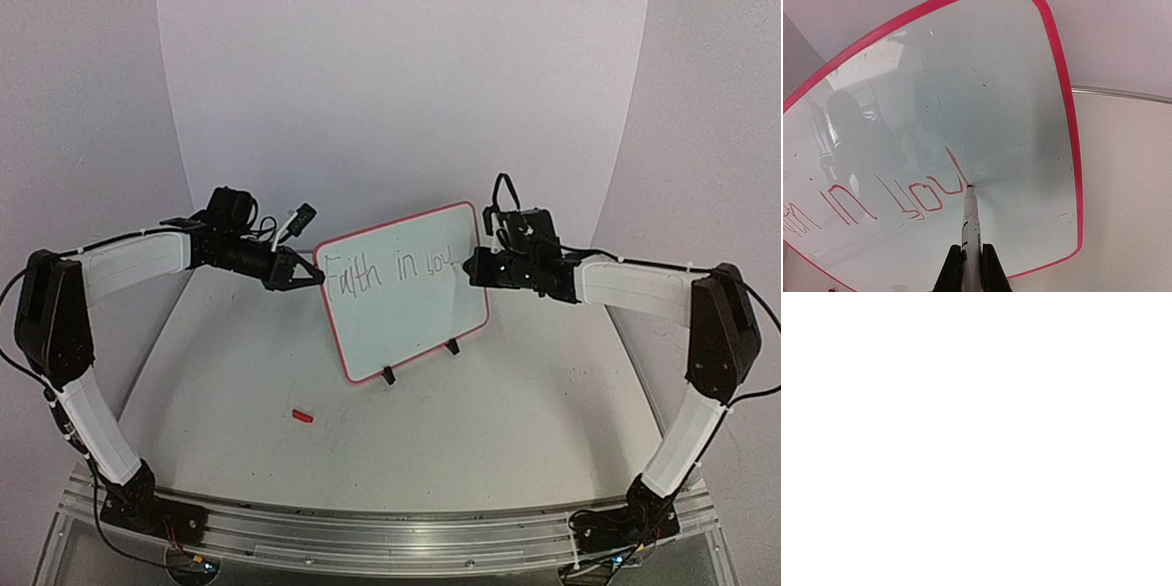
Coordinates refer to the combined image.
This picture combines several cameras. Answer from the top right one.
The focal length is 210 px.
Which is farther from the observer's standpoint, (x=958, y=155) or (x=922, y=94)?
(x=958, y=155)

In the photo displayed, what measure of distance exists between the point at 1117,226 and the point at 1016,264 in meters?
0.152

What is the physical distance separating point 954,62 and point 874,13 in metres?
0.435

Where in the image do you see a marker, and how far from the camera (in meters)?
(970, 213), 0.117 meters

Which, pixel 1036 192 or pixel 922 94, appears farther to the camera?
pixel 1036 192

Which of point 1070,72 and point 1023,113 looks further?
point 1070,72

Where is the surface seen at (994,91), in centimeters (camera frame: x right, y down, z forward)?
(1.2, -3.0, 11.1)

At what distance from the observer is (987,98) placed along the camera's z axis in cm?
11.3

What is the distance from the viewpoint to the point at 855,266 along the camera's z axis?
0.664 feet

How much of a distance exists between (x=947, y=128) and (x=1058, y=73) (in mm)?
72

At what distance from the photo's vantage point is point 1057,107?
11.8 cm

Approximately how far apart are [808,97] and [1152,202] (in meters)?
0.398

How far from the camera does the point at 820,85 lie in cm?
9.6

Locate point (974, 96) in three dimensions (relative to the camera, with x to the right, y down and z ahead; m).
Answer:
(0.001, -0.027, 0.111)

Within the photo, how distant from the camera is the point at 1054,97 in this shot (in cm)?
11.5

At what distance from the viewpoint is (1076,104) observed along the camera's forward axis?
1.143 ft

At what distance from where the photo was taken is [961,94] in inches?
4.34

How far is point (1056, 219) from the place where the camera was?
17.5 centimetres
